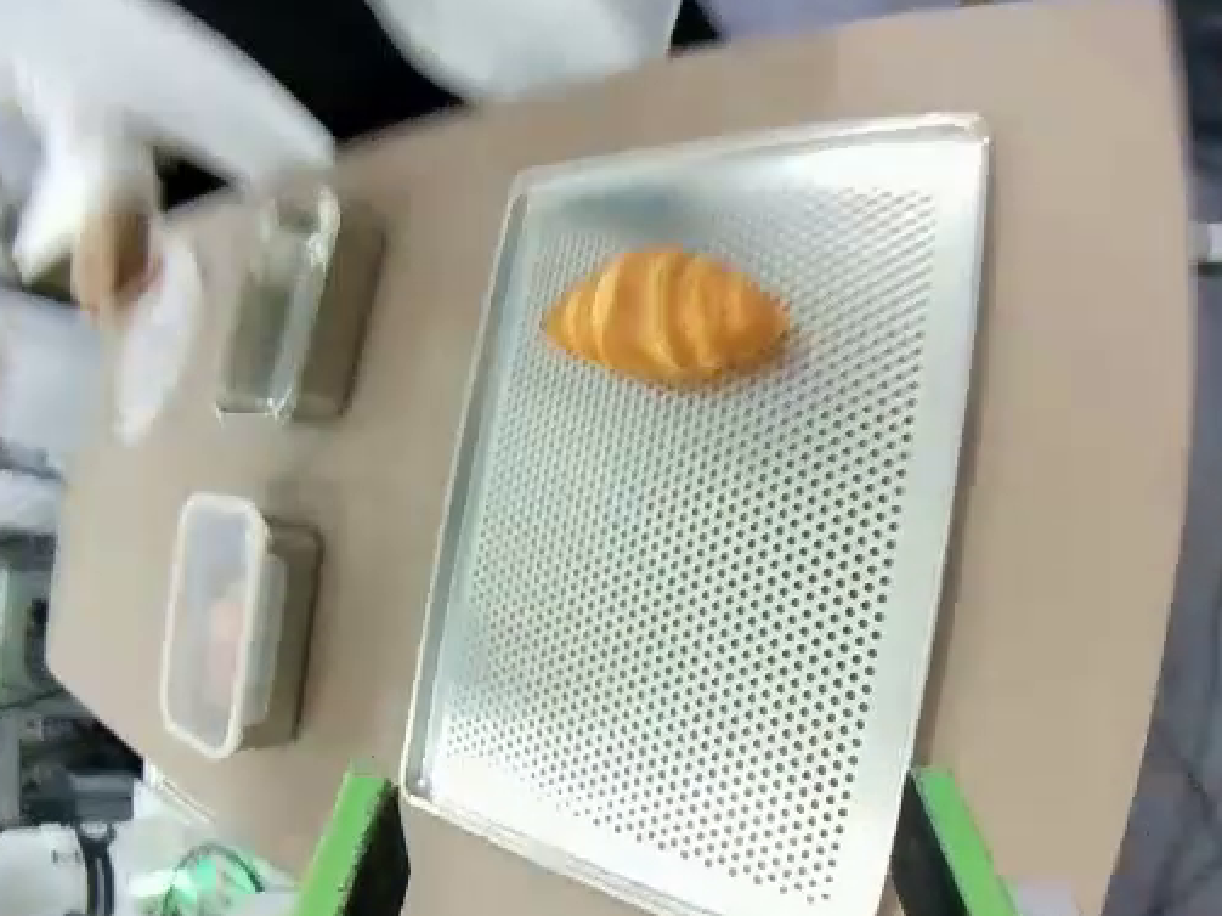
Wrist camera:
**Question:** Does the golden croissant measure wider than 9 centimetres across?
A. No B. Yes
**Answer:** A

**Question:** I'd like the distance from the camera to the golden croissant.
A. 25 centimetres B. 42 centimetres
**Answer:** B

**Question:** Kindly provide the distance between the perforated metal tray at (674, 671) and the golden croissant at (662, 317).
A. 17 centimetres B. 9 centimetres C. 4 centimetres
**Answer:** A

